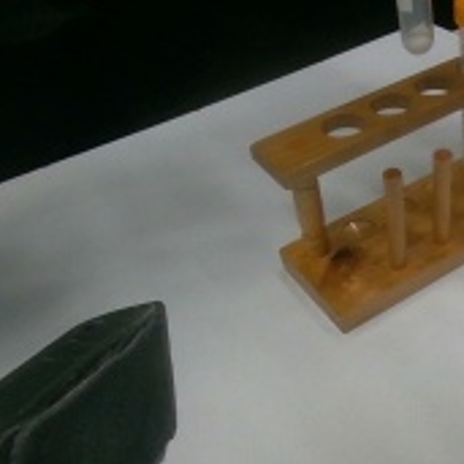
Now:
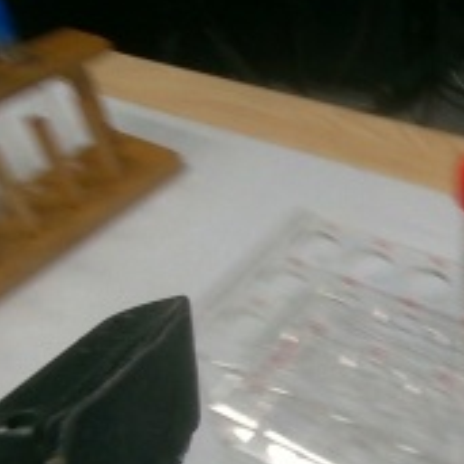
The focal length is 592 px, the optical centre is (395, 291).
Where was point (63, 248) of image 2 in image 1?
out of view
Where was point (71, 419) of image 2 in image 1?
on the gripper
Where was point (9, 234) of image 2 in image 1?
out of view
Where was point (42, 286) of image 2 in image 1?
out of view
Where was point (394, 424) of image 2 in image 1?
out of view
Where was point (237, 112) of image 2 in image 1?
out of view
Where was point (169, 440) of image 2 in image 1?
on the gripper
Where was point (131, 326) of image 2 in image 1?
on the gripper
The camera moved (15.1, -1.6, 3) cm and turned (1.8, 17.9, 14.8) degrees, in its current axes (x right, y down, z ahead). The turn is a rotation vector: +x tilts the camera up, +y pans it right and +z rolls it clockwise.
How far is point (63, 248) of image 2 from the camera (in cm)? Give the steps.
Match in image 1: out of view, so can't triangulate
Depth ≈ 33.8 cm
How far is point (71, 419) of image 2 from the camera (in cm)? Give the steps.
Match in image 1: it moves with the camera, so can't triangulate
Depth ≈ 5.9 cm
